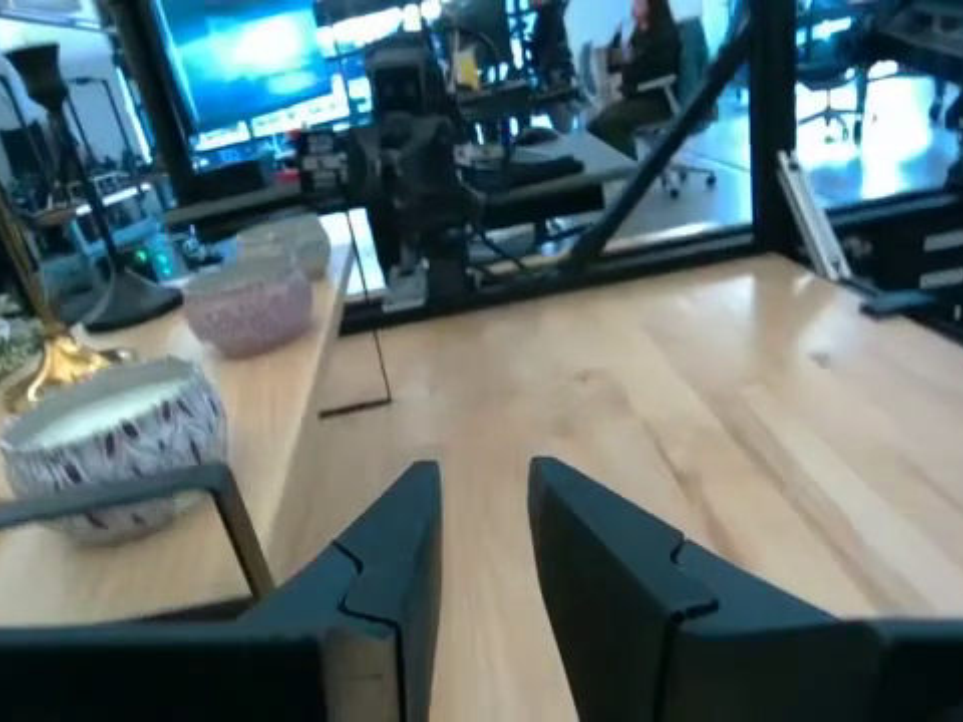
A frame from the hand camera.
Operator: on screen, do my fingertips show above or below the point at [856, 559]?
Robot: above
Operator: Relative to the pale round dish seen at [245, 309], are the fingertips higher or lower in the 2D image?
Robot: lower
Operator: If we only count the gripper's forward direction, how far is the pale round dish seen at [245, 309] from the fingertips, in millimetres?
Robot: 195mm
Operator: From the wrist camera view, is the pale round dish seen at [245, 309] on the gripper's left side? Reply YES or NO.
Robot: YES
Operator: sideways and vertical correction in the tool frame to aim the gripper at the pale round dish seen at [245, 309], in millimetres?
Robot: left 91mm, down 22mm
